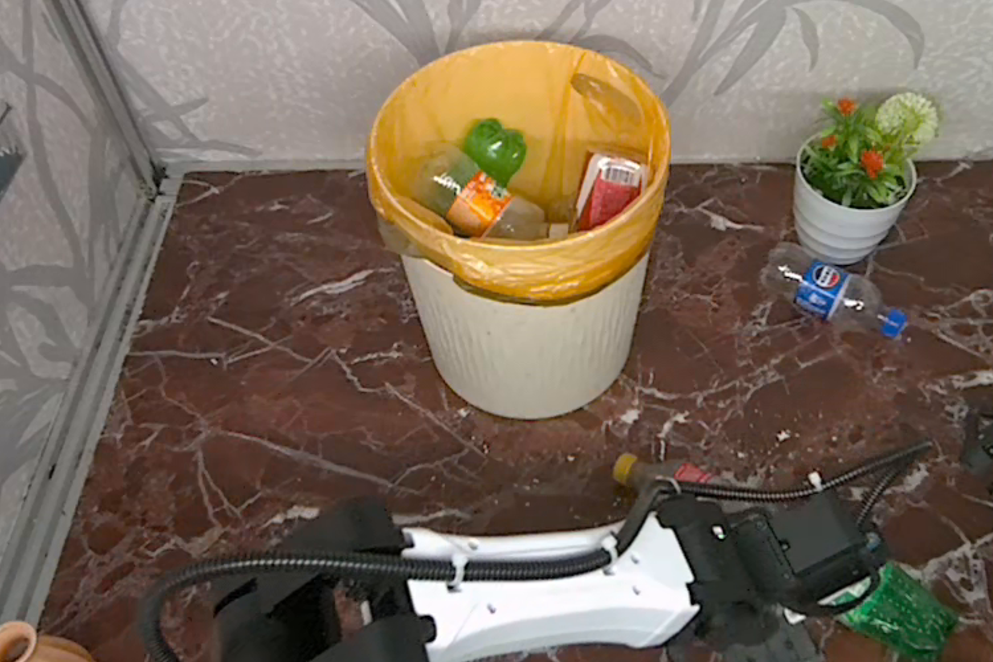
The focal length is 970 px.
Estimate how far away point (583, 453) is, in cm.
97.6
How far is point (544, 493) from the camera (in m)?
0.96
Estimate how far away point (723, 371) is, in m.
1.04
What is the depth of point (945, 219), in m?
1.19
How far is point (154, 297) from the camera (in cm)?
111.0
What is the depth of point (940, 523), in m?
0.93
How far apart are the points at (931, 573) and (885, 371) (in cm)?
22.4
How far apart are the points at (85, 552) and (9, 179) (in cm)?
36.7
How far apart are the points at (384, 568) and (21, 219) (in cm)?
73.9
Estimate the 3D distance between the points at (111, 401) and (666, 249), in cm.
63.0
